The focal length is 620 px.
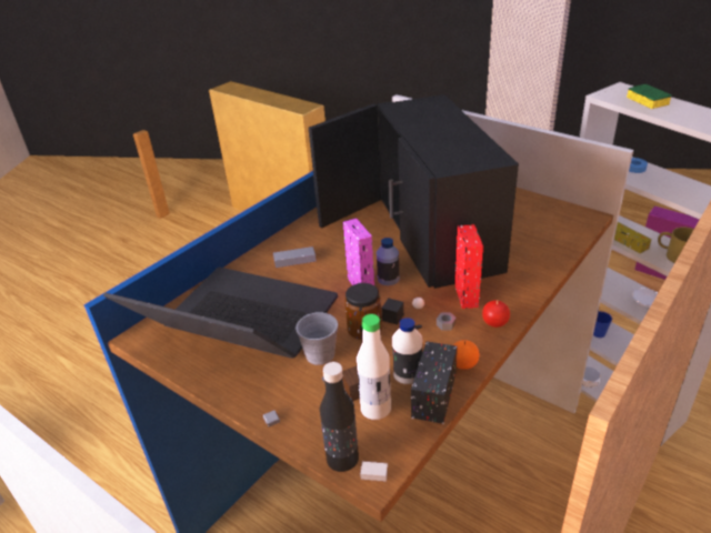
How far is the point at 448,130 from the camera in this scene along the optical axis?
1573mm

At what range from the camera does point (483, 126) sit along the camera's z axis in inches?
75.12

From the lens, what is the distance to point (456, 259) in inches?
59.46

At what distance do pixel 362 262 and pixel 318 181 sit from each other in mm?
350

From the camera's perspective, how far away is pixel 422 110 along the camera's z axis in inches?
66.47

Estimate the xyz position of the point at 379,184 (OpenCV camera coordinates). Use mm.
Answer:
(72, -247, 1881)

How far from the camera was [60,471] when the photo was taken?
38.18 inches

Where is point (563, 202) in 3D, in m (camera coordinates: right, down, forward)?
(0.631, -0.194, 1.849)

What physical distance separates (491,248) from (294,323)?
20.15 inches

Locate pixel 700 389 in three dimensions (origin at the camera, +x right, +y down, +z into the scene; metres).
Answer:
(1.334, 0.476, 2.324)

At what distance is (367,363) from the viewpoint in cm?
114.1

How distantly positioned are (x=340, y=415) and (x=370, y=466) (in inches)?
5.42

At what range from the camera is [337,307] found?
151.2cm

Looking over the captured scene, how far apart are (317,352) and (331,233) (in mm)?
533

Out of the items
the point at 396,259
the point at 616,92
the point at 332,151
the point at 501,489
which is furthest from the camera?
the point at 501,489

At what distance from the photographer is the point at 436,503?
2018 mm

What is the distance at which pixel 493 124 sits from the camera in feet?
6.18

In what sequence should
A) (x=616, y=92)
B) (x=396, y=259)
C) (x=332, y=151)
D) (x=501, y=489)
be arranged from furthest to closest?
(x=501, y=489)
(x=616, y=92)
(x=332, y=151)
(x=396, y=259)

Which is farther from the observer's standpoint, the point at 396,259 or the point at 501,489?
the point at 501,489

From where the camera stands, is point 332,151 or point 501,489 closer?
point 332,151

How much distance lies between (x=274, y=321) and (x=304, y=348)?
0.524 ft

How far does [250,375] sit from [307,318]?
0.557 ft

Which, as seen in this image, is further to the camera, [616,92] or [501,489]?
[501,489]
